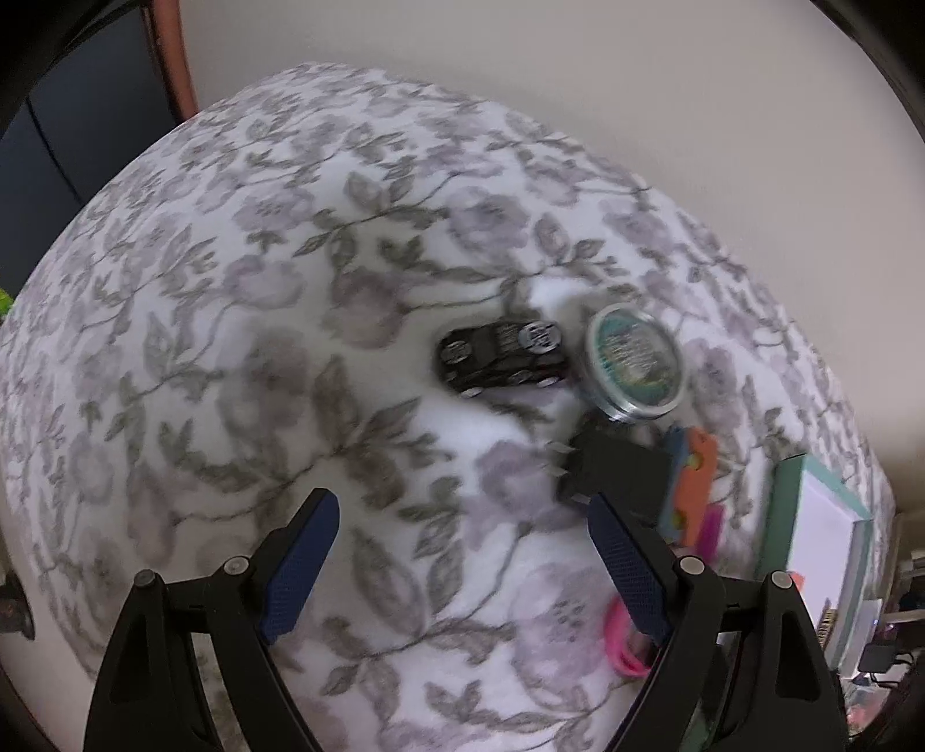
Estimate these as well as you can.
Going left to right through the image, is the black toy car the first of the orange-and-blue toy and the black toy car you would count? -> yes
Would a right-to-left scan of this photo reach the orange-and-blue toy before the black toy car? -> yes
